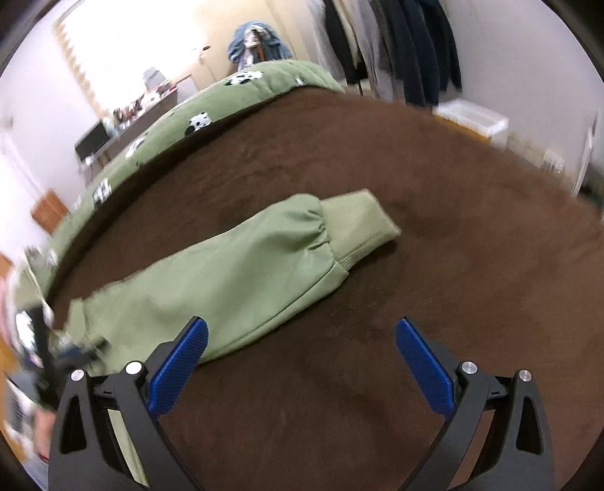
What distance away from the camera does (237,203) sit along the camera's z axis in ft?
1.19

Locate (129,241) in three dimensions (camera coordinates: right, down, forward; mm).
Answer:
(-416, -14, 451)

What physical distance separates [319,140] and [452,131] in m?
0.24

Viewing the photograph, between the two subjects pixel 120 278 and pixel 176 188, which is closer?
pixel 120 278

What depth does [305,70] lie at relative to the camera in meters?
0.71

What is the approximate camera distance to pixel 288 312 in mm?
195

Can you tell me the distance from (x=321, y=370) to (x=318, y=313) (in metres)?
0.05

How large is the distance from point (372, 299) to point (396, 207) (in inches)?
4.57

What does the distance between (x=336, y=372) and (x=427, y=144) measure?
32.7 centimetres

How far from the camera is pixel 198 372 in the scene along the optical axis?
0.643 ft

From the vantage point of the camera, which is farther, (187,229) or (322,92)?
(322,92)

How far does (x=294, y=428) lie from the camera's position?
0.14 metres

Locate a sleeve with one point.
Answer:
(234, 273)

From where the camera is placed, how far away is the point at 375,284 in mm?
198

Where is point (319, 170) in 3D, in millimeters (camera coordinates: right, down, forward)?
(27, -113, 342)

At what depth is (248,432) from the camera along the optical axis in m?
0.14

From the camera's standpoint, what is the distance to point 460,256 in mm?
183

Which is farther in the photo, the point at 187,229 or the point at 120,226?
the point at 120,226
